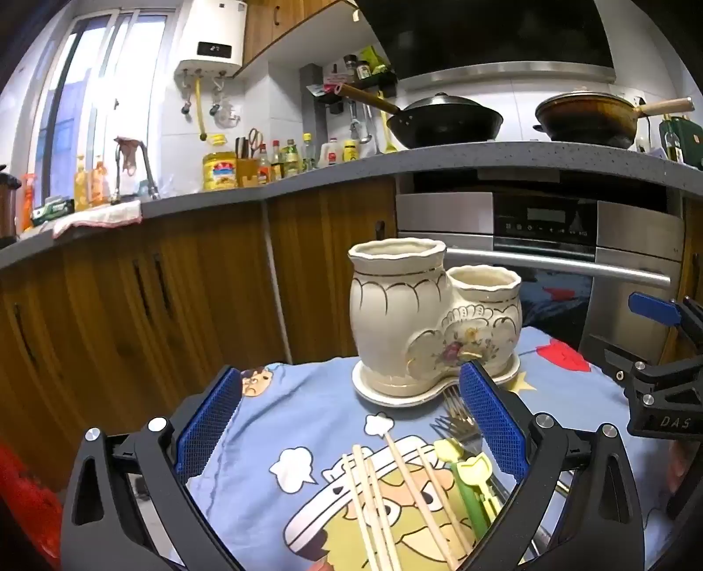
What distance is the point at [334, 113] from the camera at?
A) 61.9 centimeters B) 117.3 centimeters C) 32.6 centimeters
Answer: B)
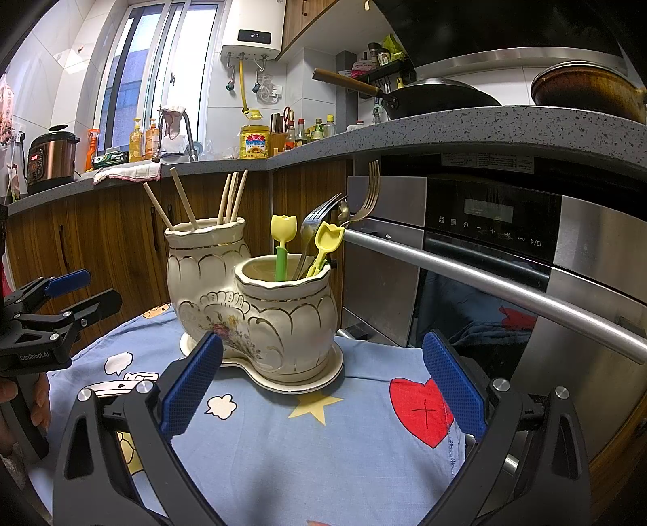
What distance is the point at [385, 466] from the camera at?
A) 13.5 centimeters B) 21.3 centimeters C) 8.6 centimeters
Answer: A)
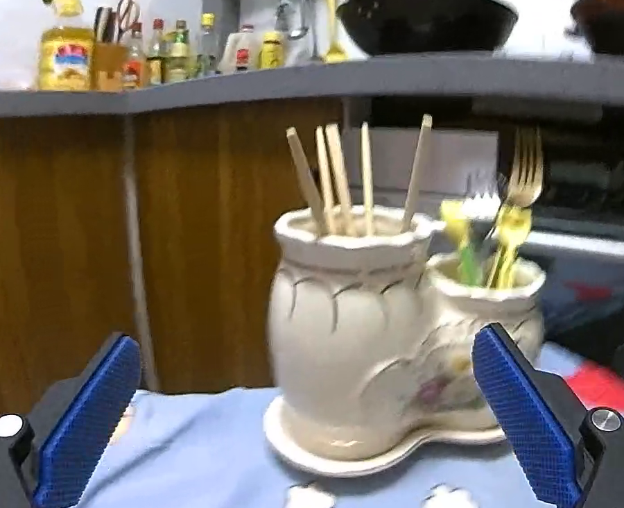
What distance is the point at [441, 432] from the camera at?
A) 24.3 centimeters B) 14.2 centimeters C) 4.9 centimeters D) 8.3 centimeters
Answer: A)
